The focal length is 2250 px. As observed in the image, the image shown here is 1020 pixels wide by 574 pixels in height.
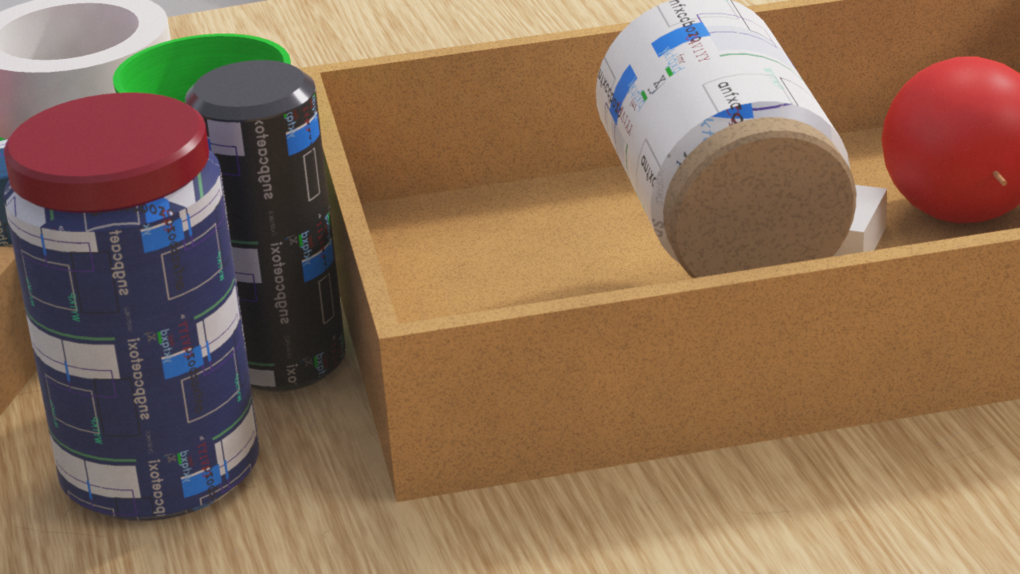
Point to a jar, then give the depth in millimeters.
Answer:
[131,304], 830 millimeters

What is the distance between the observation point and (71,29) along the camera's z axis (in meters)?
1.238

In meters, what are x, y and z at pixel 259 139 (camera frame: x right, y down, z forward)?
(-0.100, -0.059, 0.899)

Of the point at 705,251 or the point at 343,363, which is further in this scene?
the point at 343,363

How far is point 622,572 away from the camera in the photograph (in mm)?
837

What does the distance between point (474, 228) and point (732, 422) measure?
21.9 cm

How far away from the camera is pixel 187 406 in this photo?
2.817ft

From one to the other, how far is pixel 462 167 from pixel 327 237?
0.174m

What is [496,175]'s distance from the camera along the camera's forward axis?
3.639 feet

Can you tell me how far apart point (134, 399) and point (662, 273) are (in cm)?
27.7

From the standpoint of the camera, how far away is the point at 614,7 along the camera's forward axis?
1.303 m

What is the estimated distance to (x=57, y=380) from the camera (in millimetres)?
857

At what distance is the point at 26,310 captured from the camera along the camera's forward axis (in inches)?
33.78

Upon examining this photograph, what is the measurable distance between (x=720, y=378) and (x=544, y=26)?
443mm

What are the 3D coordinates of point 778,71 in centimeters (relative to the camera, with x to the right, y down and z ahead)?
(11.1, -8.9, 92.8)

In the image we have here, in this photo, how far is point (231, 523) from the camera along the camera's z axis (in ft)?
2.885

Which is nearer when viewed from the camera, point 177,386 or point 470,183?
point 177,386

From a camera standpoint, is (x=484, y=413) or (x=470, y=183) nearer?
(x=484, y=413)
